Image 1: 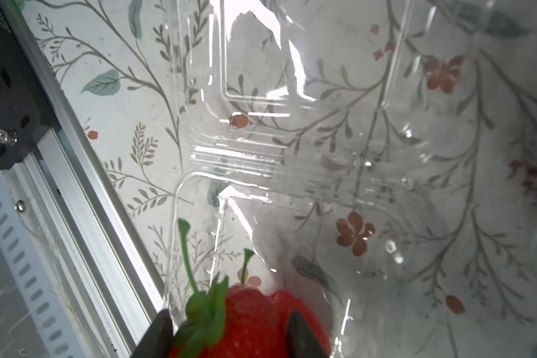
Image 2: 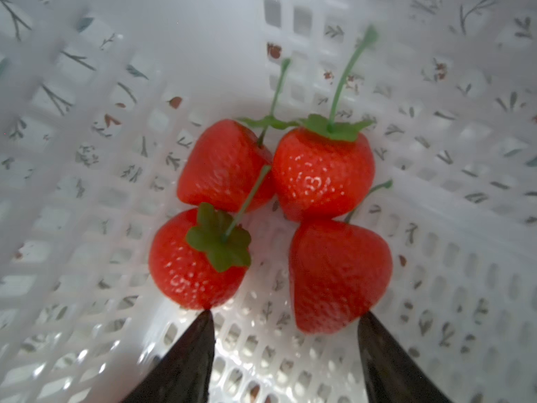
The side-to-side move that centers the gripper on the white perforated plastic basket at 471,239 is 8.6 cm to the right.
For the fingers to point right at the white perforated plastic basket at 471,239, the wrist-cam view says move up.
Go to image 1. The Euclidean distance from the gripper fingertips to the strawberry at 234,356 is 1.9 cm.
